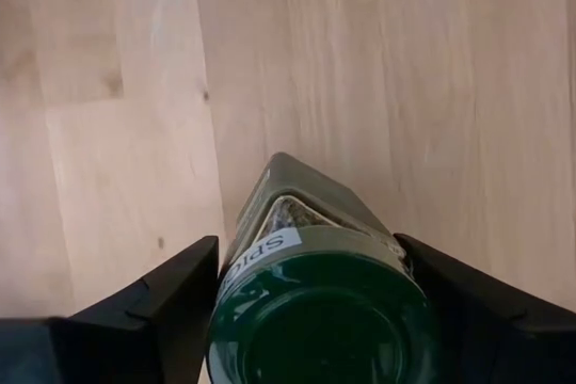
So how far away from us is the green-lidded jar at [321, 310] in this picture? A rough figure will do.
I'd say 63mm.
